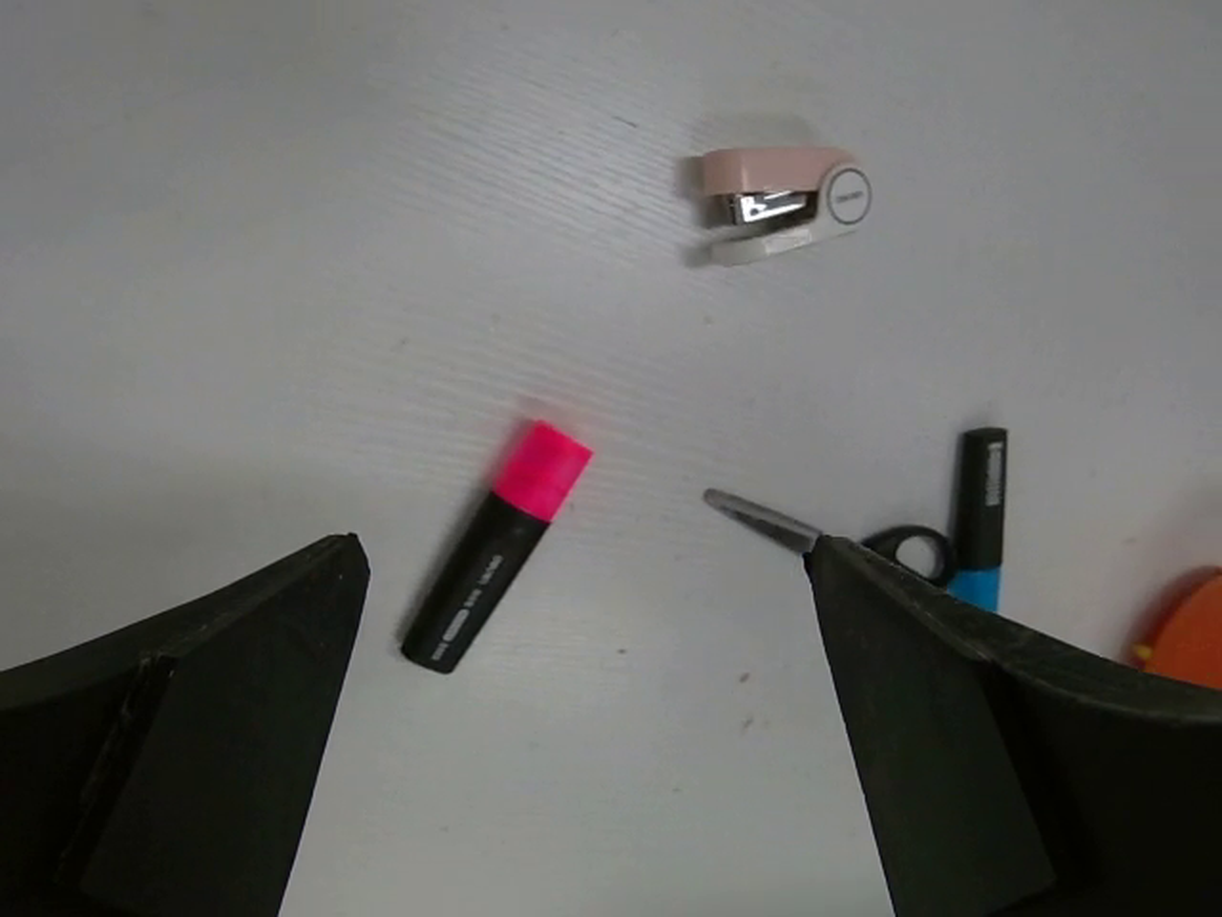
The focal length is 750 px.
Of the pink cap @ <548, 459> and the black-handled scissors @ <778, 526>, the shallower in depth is the pink cap.
